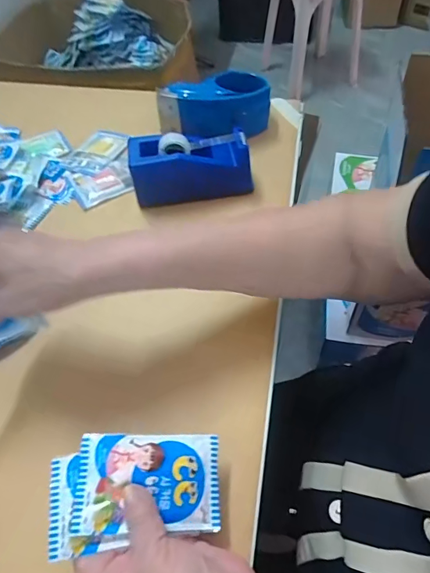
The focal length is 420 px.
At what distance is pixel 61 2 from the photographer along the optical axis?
1310 millimetres

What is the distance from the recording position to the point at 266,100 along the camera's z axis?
0.586m

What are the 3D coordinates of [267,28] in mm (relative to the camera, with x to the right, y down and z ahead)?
(264, -1297, 2095)

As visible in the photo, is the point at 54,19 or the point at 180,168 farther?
the point at 54,19

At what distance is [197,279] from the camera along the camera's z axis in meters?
0.349

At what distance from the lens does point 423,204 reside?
284mm

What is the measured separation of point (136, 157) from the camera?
1.636ft

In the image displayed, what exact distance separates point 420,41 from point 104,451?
2327 millimetres

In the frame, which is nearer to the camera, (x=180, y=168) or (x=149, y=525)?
(x=149, y=525)

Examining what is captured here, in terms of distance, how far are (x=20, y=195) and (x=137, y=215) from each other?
148 millimetres

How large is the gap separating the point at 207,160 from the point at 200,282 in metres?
0.213

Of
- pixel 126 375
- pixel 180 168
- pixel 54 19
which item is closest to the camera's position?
pixel 126 375

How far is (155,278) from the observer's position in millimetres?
336

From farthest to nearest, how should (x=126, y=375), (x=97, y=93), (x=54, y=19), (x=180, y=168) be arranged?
(x=54, y=19), (x=97, y=93), (x=180, y=168), (x=126, y=375)

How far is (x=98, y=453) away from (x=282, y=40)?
225.7 centimetres

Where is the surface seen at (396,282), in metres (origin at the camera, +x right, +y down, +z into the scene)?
(0.150, -0.004, 0.339)

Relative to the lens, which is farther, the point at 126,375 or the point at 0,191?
the point at 0,191

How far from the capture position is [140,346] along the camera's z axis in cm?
41.7

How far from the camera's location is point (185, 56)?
1136 millimetres

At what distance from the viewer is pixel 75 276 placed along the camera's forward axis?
12.12 inches

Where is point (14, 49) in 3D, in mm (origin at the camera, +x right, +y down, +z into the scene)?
(-631, -749, 1351)

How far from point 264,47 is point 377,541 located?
7.226 feet

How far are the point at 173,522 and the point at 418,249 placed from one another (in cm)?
26.2
